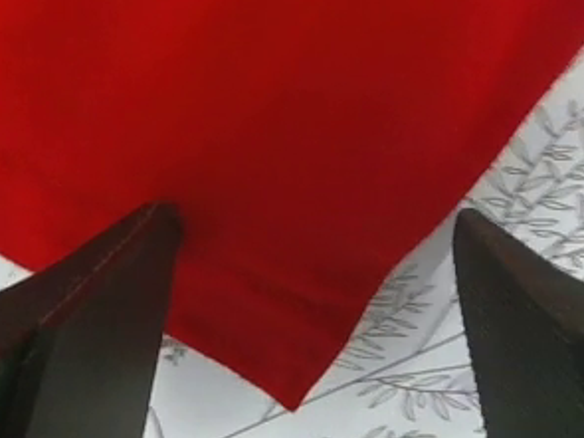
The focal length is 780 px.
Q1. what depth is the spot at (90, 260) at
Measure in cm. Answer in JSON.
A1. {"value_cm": 11.3}

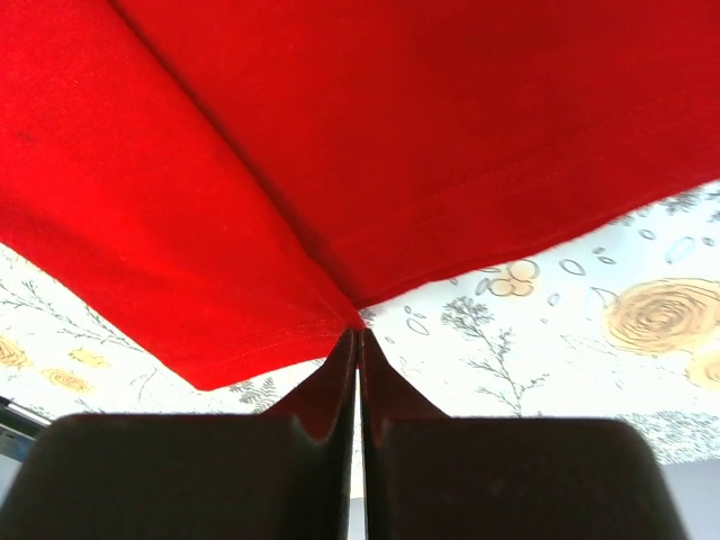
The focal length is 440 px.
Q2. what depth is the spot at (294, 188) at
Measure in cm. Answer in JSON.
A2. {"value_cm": 12.7}

